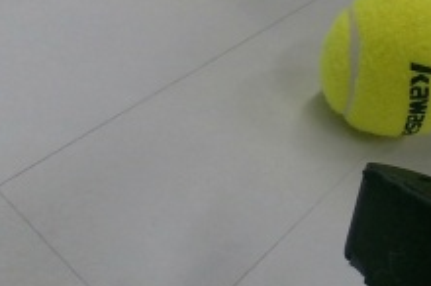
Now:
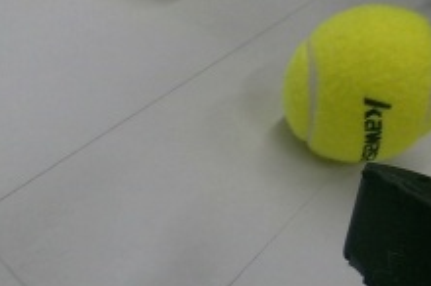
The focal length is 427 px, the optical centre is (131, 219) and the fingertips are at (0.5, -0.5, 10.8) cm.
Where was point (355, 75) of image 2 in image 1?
[401, 39]
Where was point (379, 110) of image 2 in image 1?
[426, 76]
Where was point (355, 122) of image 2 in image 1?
[400, 89]
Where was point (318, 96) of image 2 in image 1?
[360, 63]
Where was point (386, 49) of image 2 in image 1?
out of view
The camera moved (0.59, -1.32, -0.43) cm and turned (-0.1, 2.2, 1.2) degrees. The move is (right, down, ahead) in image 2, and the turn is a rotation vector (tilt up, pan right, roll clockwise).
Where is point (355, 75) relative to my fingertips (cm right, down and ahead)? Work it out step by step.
In image 1: (401, 39)
Lens distortion: small
Corrected for the turn = (401, 39) rotated by (0.1, -2.2, -1.2) degrees = (375, 37)
Parallax in y = 37 - 75 = -38 px
Pixels from centre = 37 - 219 = -182 px
Depth = (focal length · move down - pixels from centre · move ahead) / parallax = (427 · (-1.32) - (-182) · (-0.43)) / (-38) = (-563.64 - 78.26) / (-38) = -641.9 / (-38) = 16.9 cm
Right of the camera ≈ 9.0 cm
Down from the camera ≈ -5.8 cm
From the fingertips = (right, down, depth) - fingertips = (9.0, -5.8, 16.9) - (0.5, -0.5, 10.8) = (8.5, -5.3, 6.1) cm
Between the fingers? no
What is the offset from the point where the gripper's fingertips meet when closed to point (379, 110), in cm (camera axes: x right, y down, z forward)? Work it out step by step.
In image 1: (426, 76)
Lens distortion: small
Corrected for the turn = (426, 76) rotated by (0.1, -2.2, -1.2) degrees = (400, 73)
Parallax in y = 73 - 110 = -37 px
Pixels from centre = 73 - 219 = -146 px
Depth = (focal length · move down - pixels from centre · move ahead) / parallax = (427 · (-1.32) - (-146) · (-0.43)) / (-37) = (-563.64 - 62.78) / (-37) = -626.42 / (-37) = 16.9 cm
Right of the camera = (x - centre x) · depth / focal length = (379 - 131) · 16.9 / 427 = 9.8 cm
Down from the camera = (y - centre y) · depth / focal length = (110 - 219) · 16.9 / 427 = -4.3 cm
From the fingertips = (right, down, depth) - fingertips = (9.8, -4.3, 16.9) - (0.5, -0.5, 10.8) = (9.3, -3.8, 6.1) cm
Between the fingers? no
